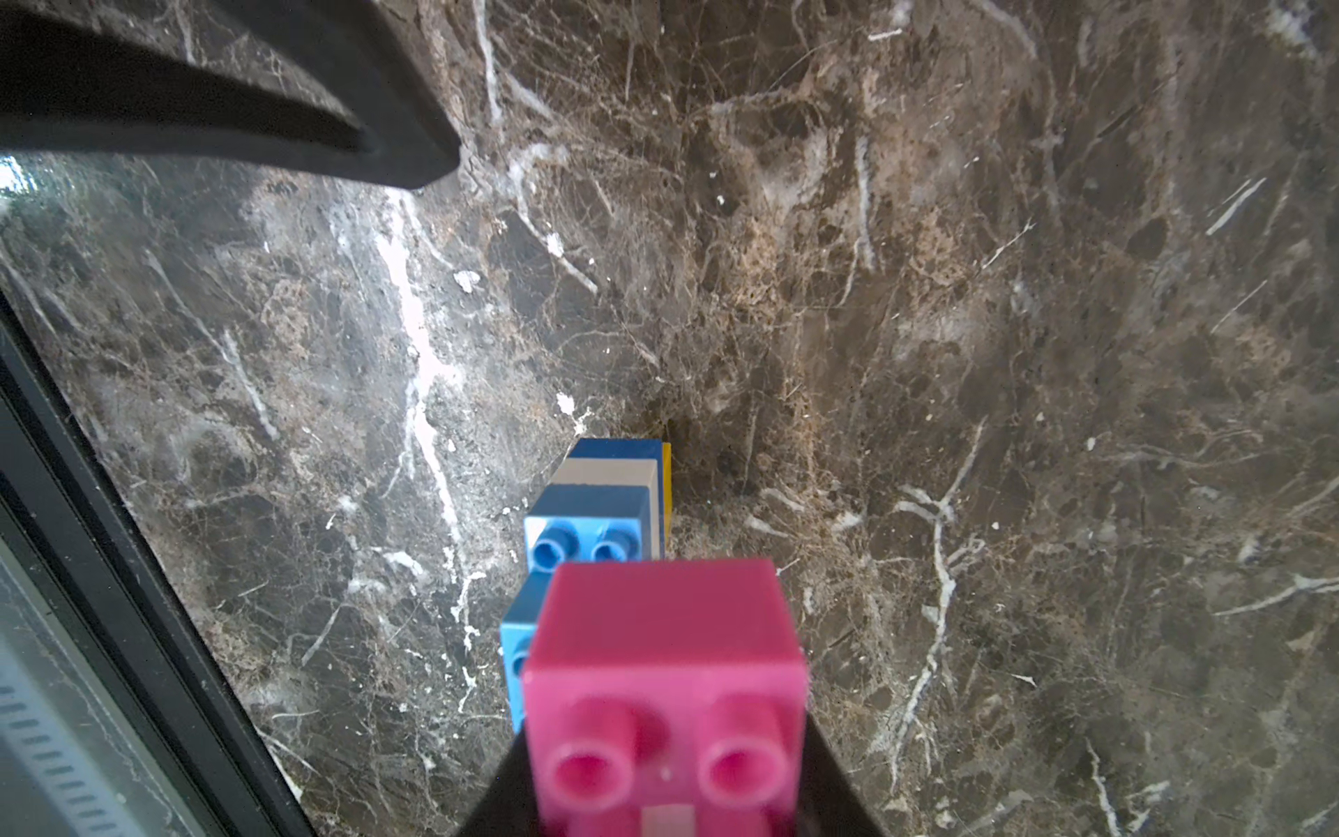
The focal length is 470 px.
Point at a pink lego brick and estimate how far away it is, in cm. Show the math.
Pixel: (667, 678)
Edges: (524, 698), (805, 698)
Apparent span = 805 - 524 = 281 px
Physical span ≈ 3.6 cm
Depth = focal length · physical span / apparent span = 470 · 3.6 / 281 = 6.0 cm
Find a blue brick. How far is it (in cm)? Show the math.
Pixel: (583, 521)
Edges: (524, 528), (650, 528)
Apparent span = 650 - 524 = 126 px
Physical span ≈ 3.4 cm
Depth = focal length · physical span / apparent span = 470 · 3.4 / 126 = 12.7 cm
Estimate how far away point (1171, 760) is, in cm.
29.1
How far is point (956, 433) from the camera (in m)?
0.223
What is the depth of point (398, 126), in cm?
8.0
